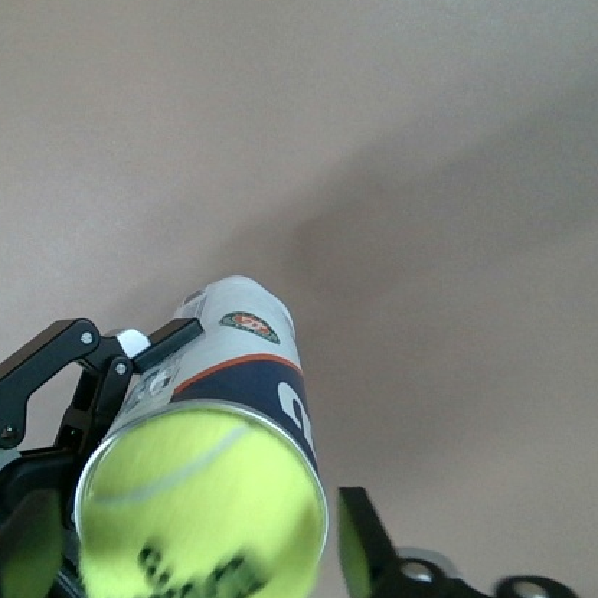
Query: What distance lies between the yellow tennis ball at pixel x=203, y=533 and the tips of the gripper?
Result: about 2.3 centimeters
